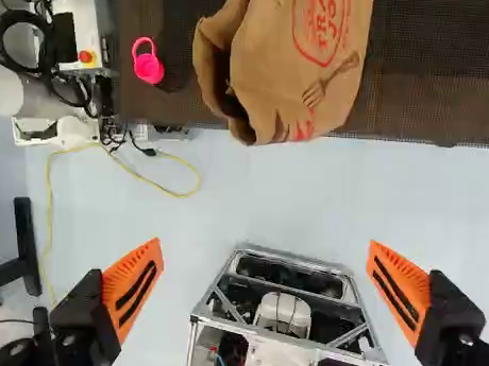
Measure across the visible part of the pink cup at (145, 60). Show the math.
True size ≈ 9.2 cm
Endpoints: (136, 40), (155, 84)
Size in the image = √((155 − 136)² + (84 − 40)²) = 48 px
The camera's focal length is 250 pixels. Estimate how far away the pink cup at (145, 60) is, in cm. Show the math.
Depth = focal length × true size ÷ size in the image = 250 × 9.2 ÷ 48 = 47.9 cm
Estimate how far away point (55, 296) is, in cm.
147.2
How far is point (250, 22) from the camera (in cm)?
19.5
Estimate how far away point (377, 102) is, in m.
0.469
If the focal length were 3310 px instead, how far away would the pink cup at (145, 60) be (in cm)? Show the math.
Depth = focal length × true size ÷ size in the image = 3310 × 9.2 ÷ 48 = 634.4 cm
